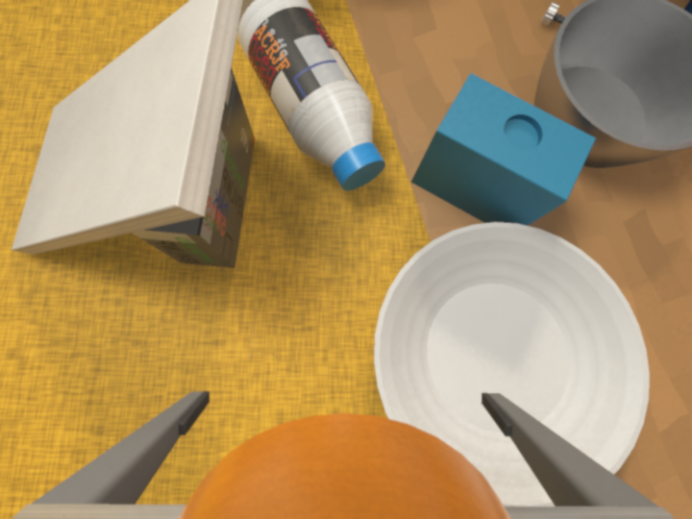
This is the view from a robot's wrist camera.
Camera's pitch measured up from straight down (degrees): 14
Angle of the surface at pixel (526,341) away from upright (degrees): 90
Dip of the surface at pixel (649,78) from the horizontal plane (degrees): 70
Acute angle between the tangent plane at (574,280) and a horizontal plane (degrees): 34
